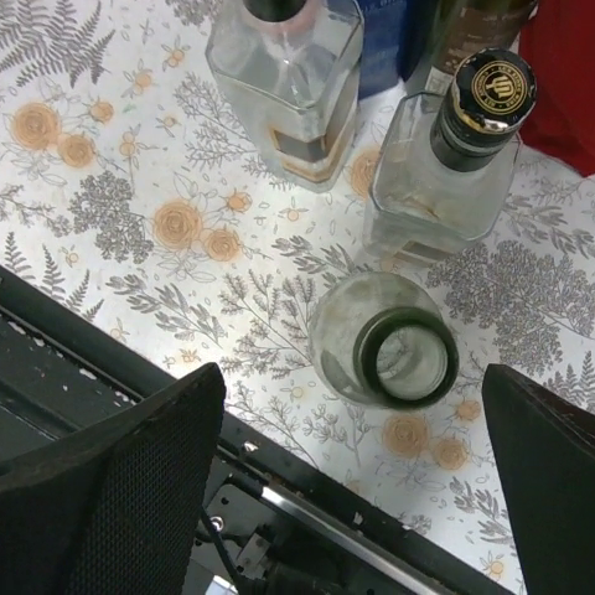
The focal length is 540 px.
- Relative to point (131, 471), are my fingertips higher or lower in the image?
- Higher
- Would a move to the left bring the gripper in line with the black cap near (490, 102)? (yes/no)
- No
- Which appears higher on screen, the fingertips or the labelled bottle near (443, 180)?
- The labelled bottle near (443, 180)
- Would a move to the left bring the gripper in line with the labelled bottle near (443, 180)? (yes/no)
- No
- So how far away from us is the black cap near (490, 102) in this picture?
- About 0.175 meters
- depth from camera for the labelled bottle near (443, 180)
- About 0.236 meters
